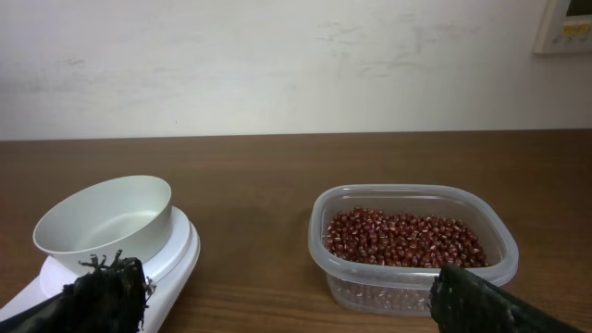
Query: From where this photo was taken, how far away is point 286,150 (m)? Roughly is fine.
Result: That's 0.57 m.
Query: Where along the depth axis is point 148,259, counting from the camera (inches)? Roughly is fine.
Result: It's 11 in away.
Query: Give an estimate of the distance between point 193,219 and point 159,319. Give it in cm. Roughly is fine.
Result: About 16 cm.
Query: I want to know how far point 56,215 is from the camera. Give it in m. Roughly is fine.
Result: About 0.29 m from the camera.
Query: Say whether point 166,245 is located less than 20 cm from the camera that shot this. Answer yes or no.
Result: no
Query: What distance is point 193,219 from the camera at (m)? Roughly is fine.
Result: About 0.40 m from the camera.
